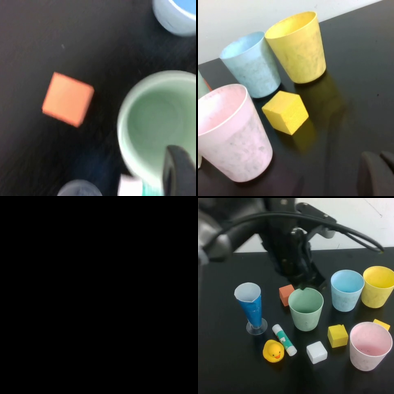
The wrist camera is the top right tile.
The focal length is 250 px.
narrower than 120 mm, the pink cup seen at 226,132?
Yep.
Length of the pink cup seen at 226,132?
Somewhere around 105 mm.
